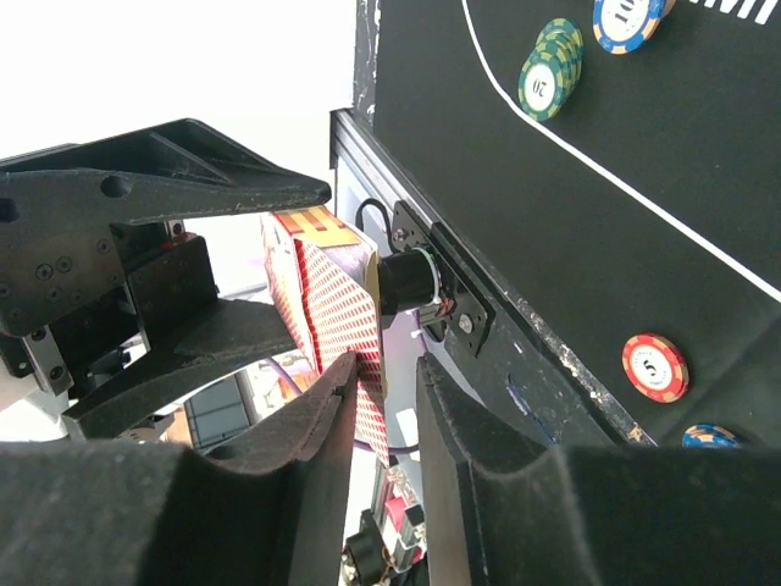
Which way must you shift to be aligned with the red chip: left or right?
right
How far must I push the gripper forward so the fingertips line up with the red chip?
6.9 cm
